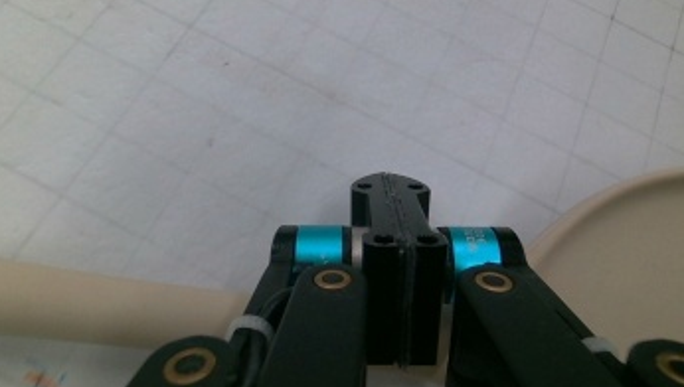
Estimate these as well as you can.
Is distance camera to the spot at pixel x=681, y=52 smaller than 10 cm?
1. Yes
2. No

2.

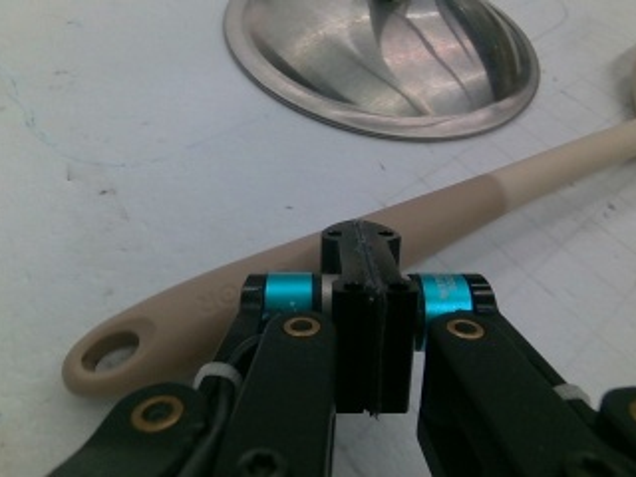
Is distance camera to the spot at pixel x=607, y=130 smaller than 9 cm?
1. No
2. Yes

1.

